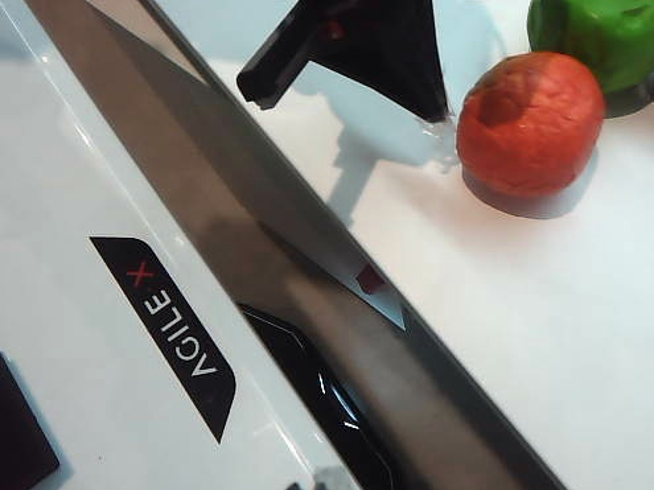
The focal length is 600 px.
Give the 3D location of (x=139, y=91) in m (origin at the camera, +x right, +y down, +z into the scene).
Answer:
(-0.416, -0.341, 1.387)

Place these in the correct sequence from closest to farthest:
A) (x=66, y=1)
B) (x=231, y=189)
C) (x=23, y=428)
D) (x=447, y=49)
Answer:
(x=23, y=428) → (x=447, y=49) → (x=231, y=189) → (x=66, y=1)

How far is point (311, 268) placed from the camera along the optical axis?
46.72 inches

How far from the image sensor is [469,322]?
1.055 feet

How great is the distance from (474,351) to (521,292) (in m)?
0.042

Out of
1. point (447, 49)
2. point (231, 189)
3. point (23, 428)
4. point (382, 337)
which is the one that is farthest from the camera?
point (231, 189)

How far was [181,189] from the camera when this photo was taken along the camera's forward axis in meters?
1.289

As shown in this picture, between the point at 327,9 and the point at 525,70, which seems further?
the point at 525,70

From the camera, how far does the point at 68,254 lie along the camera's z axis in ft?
1.236

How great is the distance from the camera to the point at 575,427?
0.296 m

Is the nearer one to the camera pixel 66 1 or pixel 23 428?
pixel 23 428

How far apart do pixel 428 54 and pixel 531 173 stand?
0.253 feet

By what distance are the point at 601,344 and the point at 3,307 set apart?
342 mm

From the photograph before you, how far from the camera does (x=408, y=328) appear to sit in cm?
111.3

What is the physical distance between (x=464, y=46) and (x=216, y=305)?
0.222m

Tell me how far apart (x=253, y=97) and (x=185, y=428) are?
0.187 metres

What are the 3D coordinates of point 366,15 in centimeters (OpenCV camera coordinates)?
(1.7, -9.5, 25.0)

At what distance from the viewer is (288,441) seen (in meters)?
0.322

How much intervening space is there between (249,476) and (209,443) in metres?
0.028

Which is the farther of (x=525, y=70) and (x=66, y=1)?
(x=66, y=1)

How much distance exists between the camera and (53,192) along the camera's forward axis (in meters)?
0.394

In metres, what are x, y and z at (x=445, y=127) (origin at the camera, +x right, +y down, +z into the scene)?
(0.072, -0.071, 0.362)

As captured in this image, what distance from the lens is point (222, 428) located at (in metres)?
0.328
